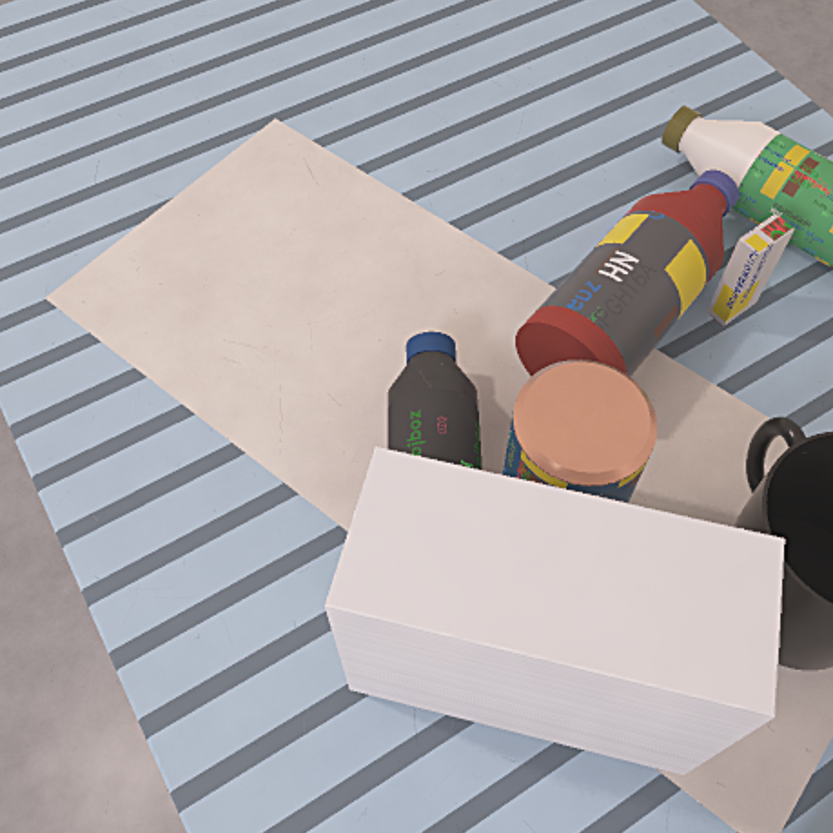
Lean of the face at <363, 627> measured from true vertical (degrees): 0°
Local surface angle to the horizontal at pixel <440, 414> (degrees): 7°
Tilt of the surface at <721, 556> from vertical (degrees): 90°
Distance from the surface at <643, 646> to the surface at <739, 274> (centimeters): 28.7cm
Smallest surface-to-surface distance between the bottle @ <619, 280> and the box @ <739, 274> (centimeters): 0.6cm
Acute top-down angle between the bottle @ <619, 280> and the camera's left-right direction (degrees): 51°
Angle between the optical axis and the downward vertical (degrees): 30°
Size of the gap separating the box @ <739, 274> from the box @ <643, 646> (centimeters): 20.8cm
